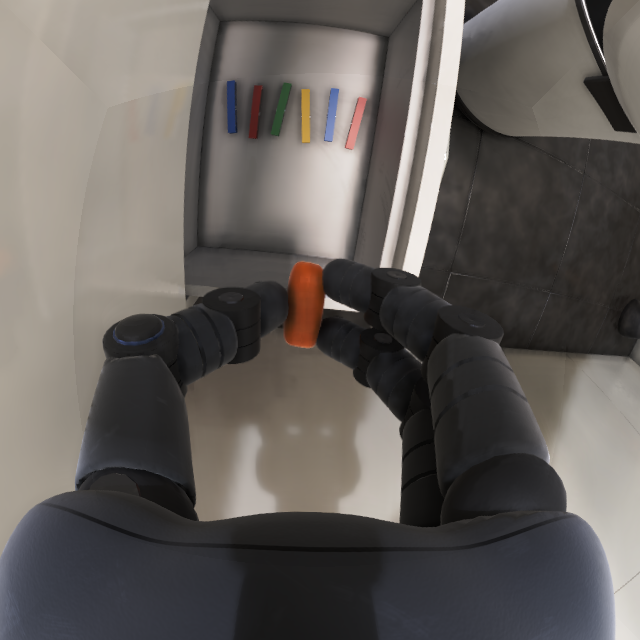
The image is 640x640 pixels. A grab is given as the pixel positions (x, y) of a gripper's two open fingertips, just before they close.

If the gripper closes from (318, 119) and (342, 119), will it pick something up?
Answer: Yes

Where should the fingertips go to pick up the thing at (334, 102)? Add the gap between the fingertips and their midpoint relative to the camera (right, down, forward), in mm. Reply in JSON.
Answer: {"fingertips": [[318, 113], [344, 116]], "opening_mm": 32, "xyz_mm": [15, -262, 341]}

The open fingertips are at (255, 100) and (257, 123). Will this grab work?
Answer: No

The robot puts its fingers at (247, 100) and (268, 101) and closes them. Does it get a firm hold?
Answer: Yes

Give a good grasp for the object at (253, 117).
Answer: [[243, 111], [269, 112]]

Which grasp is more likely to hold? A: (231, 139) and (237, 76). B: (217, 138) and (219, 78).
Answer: A

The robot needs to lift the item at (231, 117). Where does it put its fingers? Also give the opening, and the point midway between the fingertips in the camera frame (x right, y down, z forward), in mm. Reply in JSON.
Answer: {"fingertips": [[221, 108], [245, 105]], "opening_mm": 33, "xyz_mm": [-112, -273, 329]}

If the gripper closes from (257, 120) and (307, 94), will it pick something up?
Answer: No

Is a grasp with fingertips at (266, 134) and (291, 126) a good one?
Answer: Yes

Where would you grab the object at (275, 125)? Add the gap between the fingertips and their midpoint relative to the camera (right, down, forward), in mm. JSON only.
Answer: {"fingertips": [[269, 107], [294, 111]], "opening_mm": 33, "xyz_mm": [-49, -267, 335]}

